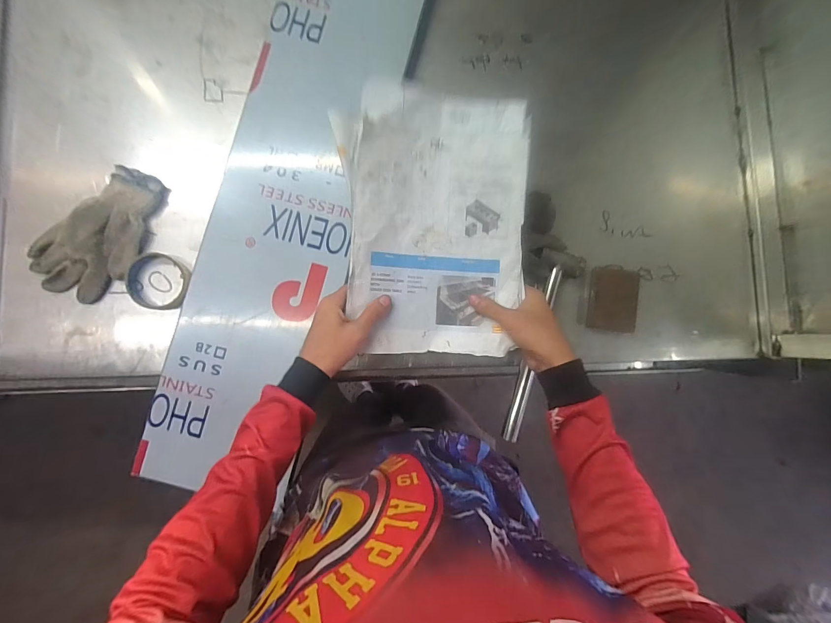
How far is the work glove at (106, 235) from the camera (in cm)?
51.3
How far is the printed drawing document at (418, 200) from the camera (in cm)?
44.4
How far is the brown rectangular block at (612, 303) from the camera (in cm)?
56.9
